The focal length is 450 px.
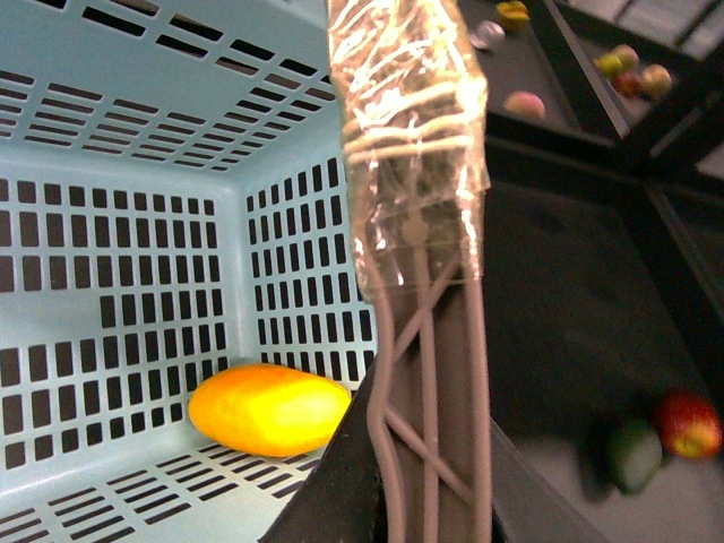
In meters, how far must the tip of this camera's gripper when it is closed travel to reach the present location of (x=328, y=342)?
0.213

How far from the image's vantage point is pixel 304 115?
11.25 inches

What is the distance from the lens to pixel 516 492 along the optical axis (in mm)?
65

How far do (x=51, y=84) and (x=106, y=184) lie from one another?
9.8 centimetres

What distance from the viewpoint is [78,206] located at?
0.299 metres

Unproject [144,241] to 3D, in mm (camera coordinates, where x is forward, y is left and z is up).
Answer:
(315, 152, 25)

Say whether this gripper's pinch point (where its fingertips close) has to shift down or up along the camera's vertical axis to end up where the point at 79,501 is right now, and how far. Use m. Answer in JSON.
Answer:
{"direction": "down", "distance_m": 0.109}

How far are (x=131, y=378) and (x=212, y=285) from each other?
0.086 m

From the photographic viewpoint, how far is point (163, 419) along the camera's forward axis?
0.311 meters

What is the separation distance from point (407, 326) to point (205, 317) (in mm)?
299

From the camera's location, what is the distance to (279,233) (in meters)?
0.338

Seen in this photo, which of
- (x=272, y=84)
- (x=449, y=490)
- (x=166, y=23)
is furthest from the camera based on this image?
(x=272, y=84)

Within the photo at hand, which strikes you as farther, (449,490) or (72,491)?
(72,491)

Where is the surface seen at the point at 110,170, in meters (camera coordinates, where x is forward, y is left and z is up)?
(0.311, 0.175, 0.074)

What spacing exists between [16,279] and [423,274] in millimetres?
300

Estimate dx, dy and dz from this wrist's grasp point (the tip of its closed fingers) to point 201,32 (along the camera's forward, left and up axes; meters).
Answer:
(0.096, 0.081, 0.127)

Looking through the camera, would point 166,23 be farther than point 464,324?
Yes

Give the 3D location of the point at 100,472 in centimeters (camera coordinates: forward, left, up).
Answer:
(28.1, 16.4, -12.2)

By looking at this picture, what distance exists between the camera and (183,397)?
0.320m

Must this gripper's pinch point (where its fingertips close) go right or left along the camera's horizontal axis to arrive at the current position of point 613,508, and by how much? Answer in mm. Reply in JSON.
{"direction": "right", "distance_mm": 309}

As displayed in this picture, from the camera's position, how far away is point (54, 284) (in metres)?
0.283

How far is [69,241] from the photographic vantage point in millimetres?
291

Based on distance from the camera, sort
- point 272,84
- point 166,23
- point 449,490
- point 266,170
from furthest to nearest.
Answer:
point 266,170
point 272,84
point 166,23
point 449,490

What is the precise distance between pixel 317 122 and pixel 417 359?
0.251 m

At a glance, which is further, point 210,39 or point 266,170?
point 266,170

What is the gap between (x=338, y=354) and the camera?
30.6cm

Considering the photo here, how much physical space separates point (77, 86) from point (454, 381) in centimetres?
25.1
